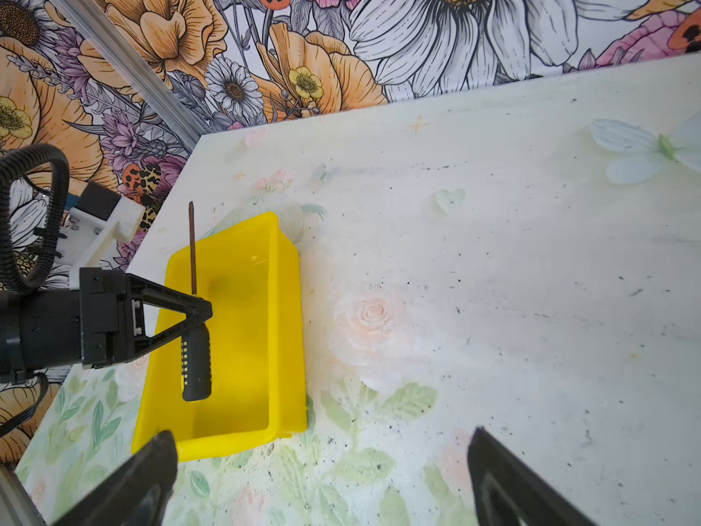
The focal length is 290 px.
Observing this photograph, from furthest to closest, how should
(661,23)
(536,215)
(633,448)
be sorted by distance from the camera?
(661,23) > (536,215) > (633,448)

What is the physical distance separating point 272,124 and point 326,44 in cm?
18.2

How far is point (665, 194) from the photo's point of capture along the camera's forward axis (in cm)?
29.4

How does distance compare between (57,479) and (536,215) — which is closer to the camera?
(536,215)

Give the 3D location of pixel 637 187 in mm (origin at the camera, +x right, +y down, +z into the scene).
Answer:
(262, -64, 304)

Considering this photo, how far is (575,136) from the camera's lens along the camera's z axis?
1.145ft

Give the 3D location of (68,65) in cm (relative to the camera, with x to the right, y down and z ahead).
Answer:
(-51.3, -33.7, 50.1)

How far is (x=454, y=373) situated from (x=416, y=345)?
0.042 metres

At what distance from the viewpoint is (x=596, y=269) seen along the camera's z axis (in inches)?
11.18

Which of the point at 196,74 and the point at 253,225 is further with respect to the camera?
the point at 196,74

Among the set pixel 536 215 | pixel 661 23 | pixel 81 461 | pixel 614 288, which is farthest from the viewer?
pixel 81 461

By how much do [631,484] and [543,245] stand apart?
0.182 m

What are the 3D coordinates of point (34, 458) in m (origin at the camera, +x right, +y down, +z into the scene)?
(-0.519, 0.299, 0.418)

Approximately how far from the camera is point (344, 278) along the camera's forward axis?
36.8 cm

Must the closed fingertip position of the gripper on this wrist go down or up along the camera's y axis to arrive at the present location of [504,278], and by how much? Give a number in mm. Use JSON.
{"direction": "up", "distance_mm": 40}

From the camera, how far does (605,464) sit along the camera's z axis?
0.224 m

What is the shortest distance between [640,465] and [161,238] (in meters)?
0.697

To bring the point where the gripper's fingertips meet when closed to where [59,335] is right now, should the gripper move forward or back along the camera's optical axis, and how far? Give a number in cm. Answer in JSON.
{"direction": "forward", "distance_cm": 9.2}

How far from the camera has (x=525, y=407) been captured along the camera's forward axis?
0.831 feet

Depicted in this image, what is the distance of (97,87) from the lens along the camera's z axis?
0.543 m

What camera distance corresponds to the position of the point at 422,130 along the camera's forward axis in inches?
17.02

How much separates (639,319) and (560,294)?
0.169 ft

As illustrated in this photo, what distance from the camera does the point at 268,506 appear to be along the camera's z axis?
279mm

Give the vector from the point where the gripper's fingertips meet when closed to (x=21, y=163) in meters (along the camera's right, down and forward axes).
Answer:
(-0.159, -0.103, 0.046)

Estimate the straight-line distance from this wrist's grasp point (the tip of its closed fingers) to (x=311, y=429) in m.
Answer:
0.237

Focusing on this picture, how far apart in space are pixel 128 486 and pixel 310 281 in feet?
1.056
